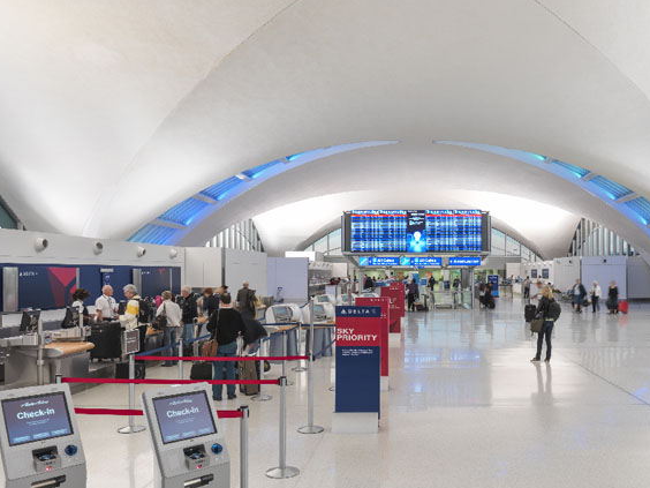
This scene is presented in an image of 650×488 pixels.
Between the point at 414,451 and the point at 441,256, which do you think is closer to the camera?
the point at 414,451

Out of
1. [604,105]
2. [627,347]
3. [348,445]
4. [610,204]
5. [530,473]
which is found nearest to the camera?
[530,473]

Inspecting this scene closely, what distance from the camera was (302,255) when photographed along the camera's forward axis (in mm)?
33746

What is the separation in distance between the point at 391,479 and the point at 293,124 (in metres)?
18.7

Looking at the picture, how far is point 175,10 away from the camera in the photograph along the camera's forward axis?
15.4m

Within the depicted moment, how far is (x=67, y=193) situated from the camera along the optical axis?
72.6 ft

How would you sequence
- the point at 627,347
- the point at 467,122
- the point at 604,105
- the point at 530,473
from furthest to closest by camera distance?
1. the point at 467,122
2. the point at 604,105
3. the point at 627,347
4. the point at 530,473

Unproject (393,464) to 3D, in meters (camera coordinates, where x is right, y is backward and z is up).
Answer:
(0.67, -6.41, -2.10)

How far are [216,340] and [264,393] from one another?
1.32 m

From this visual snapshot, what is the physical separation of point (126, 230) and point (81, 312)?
547 inches

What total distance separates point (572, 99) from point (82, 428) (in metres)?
15.9

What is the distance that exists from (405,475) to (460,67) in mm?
14610

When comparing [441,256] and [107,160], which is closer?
[107,160]

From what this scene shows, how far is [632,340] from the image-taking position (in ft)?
56.6

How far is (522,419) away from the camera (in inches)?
318

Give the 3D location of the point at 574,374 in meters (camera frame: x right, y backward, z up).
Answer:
(4.47, -11.56, -2.34)

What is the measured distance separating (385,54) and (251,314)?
10.5 metres

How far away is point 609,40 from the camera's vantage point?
15.4 meters

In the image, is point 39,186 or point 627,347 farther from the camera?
point 39,186

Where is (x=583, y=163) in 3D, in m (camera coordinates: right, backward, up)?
(10.05, -24.96, 3.14)

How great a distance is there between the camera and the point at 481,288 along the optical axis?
124 ft

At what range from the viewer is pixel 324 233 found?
208 feet

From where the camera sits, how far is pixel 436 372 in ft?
40.5
